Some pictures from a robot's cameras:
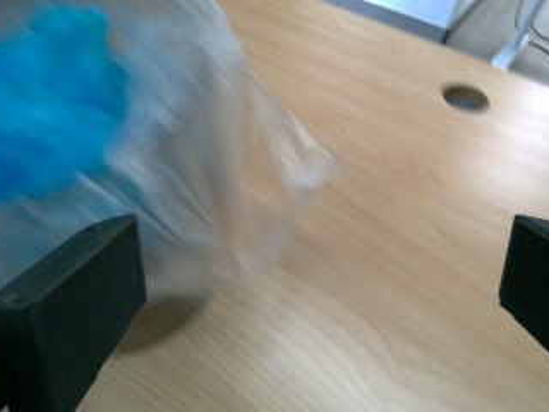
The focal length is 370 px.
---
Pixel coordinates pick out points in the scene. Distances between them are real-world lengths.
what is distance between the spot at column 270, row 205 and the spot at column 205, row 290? Approximately 87 millimetres
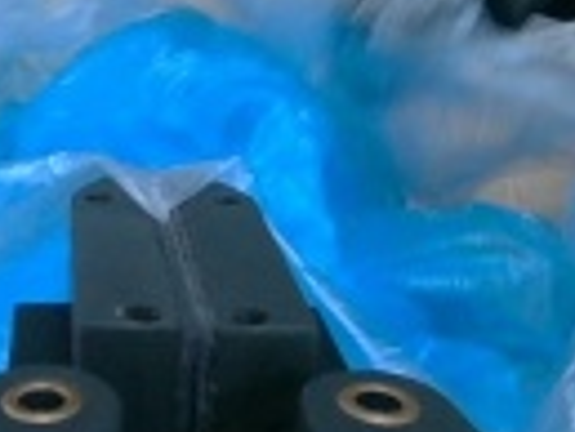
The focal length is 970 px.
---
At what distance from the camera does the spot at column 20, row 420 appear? Approximately 75 millimetres
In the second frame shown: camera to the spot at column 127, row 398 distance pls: Approximately 89 millimetres
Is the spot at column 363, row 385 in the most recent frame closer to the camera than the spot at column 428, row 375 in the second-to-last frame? Yes
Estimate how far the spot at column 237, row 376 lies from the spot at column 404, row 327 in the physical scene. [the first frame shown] Approximately 112 millimetres
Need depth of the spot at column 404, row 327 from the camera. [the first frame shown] Approximately 243 millimetres
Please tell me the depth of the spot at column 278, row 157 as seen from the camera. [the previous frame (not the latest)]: Approximately 336 millimetres
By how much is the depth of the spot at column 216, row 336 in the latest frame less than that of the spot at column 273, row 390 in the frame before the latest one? 131 millimetres
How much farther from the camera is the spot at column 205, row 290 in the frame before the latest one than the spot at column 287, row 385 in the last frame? 166 millimetres
